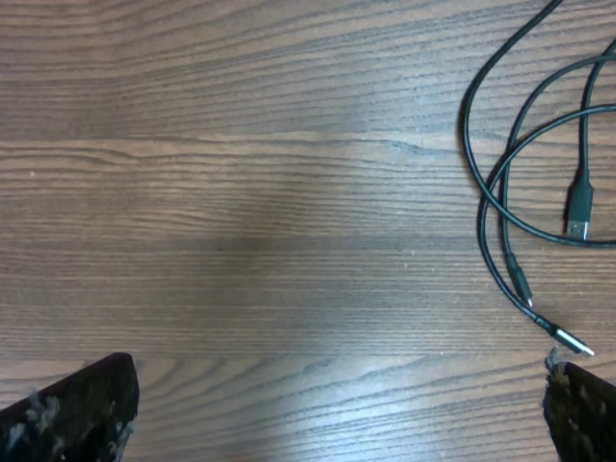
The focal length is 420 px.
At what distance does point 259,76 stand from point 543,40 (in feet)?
0.639

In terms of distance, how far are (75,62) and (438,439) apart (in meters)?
0.380

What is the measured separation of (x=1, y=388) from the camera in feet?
1.113

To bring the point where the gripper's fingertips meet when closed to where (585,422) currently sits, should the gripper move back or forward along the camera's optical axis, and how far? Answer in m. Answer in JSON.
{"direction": "back", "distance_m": 0.019}

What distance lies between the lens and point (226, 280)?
1.021 ft

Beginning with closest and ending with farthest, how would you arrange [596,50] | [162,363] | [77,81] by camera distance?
[596,50] → [77,81] → [162,363]

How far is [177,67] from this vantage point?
29.4cm

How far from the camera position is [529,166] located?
279 millimetres

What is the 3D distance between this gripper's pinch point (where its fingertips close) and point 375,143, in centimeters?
21.9

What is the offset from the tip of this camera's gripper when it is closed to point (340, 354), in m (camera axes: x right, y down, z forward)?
(0.017, 0.059, 0.216)

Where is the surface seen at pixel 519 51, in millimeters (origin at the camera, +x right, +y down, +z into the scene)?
(144, -122, 270)

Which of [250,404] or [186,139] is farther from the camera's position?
[250,404]

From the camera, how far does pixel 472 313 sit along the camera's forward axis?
0.298 m

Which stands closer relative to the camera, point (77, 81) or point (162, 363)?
point (77, 81)

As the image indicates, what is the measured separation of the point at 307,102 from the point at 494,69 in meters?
0.130

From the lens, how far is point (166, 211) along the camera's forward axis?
0.308 m

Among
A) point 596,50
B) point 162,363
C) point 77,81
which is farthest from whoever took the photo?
point 162,363

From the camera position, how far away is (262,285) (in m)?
0.309

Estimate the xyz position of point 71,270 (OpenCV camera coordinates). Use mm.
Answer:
(-172, 29, 321)

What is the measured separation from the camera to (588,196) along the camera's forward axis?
273mm

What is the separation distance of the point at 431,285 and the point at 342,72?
6.42 inches

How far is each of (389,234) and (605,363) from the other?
19.3cm

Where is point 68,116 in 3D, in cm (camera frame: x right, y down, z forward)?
(-16.5, -8.0, 30.5)

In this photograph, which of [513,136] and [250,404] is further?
[250,404]

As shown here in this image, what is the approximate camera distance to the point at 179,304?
31.7cm

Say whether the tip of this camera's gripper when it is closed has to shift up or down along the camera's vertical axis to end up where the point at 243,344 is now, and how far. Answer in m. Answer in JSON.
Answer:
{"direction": "down", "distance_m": 0.051}

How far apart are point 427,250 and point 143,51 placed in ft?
0.789
